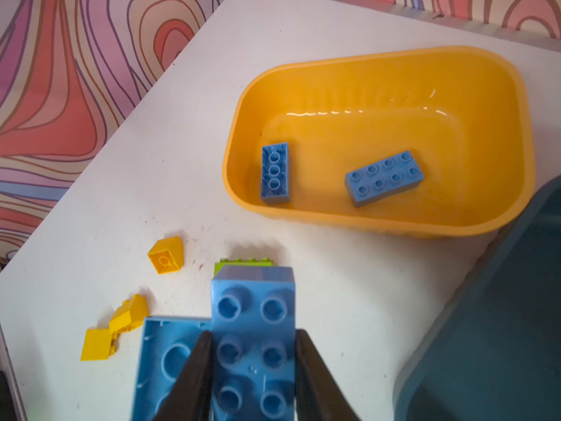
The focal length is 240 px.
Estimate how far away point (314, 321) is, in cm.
23.6
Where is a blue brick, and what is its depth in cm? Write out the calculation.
Location: (251, 291)
Edge pixels: (214, 343), (294, 343)
Apparent span = 294 - 214 = 80 px
Real span ≈ 2.9 cm
Depth = focal length × real span / apparent span = 240 × 2.9 / 80 = 8.7 cm
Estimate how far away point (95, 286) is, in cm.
34.0
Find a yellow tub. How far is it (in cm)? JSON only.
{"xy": [438, 102], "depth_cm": 24.8}
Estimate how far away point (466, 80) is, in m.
0.22
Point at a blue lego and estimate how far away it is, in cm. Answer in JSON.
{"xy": [391, 176], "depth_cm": 23.0}
